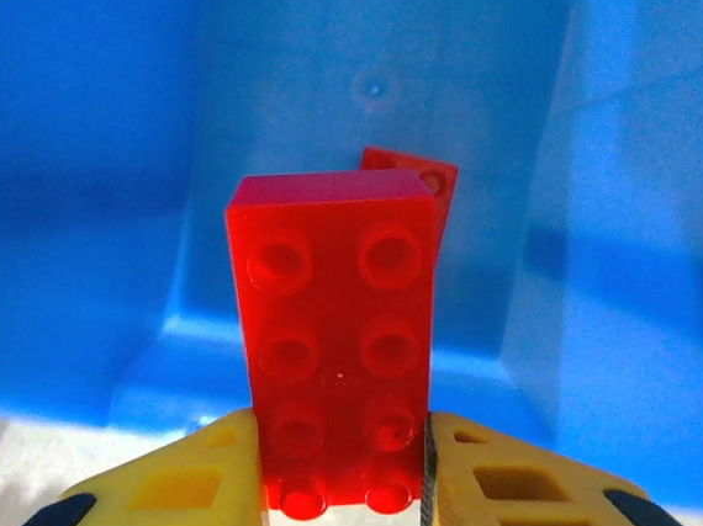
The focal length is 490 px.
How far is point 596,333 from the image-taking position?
5.56 inches

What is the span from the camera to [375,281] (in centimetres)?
7.2

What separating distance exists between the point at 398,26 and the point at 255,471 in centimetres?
15.5

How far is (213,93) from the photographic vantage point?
0.567 ft

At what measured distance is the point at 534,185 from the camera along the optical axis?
0.179 m

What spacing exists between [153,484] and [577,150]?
15.5 centimetres

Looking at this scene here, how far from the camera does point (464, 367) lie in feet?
0.620

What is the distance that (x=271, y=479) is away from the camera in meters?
0.077

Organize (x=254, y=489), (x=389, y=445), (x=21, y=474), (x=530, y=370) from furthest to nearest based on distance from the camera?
(x=21, y=474)
(x=530, y=370)
(x=389, y=445)
(x=254, y=489)

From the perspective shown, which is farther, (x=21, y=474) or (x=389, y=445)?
(x=21, y=474)

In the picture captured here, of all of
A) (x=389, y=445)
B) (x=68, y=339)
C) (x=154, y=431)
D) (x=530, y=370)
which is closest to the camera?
(x=389, y=445)

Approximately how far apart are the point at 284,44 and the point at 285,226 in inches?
4.86

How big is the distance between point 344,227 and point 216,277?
125 mm

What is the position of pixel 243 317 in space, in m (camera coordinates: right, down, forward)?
(-0.017, 0.008, 0.076)

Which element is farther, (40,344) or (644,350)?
(644,350)

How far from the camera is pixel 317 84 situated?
17.3 cm

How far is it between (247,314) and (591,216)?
0.393 ft

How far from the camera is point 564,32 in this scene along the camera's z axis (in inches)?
6.74

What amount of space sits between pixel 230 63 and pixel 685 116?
5.55 inches

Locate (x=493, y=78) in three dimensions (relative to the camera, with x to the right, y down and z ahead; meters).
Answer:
(0.051, -0.066, 0.173)

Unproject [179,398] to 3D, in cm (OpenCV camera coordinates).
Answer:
(-4.9, 3.9, 13.6)

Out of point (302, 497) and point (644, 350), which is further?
point (644, 350)

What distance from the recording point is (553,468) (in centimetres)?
6.9
